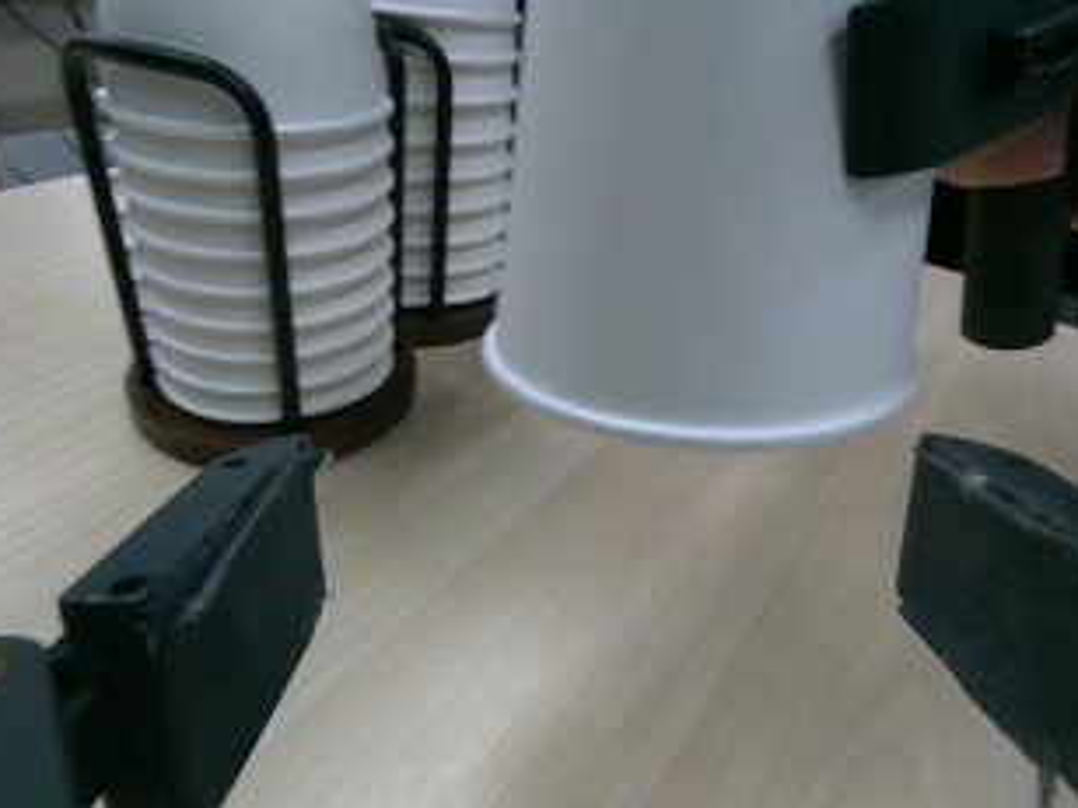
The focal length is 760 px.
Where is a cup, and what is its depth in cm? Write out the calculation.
Pixel: (708, 295)
Opposite edges: (513, 203), (921, 235)
Size in pixels = sqrt((921 - 513)^2 + (235 - 203)^2) = 409 px
Real size: about 6.8 cm
Distance from the camera = focal length * real size / size in pixels = 760 * 6.8 / 409 = 12.6 cm
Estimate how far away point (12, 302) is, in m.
0.337
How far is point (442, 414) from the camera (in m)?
0.298
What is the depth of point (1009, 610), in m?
0.079
